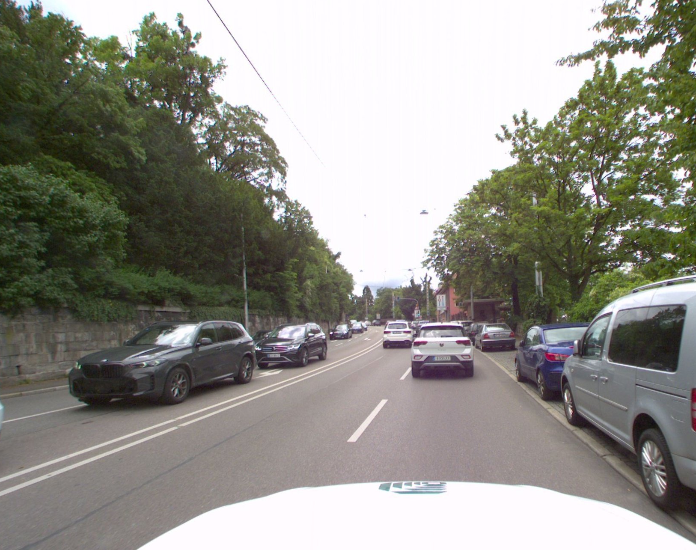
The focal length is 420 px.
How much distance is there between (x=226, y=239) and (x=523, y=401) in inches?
770

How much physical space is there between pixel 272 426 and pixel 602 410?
465 cm

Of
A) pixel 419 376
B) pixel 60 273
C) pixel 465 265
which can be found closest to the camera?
pixel 419 376

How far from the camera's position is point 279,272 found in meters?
35.1

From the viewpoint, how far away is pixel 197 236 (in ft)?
73.0

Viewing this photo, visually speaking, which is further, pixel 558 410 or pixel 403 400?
pixel 403 400

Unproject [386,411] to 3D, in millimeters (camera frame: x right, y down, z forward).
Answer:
(687, 2352, 6992)

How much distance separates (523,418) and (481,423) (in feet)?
2.45

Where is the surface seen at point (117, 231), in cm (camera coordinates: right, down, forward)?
(-789, -138, 1620)

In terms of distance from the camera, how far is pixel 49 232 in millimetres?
14022

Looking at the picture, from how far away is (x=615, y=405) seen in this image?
12.3 feet

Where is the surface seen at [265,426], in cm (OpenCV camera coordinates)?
(-123, 232, 642)

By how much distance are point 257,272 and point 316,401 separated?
23625 mm

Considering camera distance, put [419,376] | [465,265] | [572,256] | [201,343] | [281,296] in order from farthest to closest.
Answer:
[281,296] > [465,265] > [572,256] > [419,376] > [201,343]

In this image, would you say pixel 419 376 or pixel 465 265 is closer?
pixel 419 376

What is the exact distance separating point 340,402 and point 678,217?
6.66 m

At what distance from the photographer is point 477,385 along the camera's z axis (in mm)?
9493

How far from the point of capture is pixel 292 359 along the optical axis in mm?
15637

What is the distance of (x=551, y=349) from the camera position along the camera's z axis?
23.6 feet

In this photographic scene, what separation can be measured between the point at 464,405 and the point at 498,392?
63.7 inches

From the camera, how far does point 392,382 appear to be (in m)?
10.5

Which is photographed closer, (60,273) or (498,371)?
(498,371)

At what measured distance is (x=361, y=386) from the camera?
10140 mm
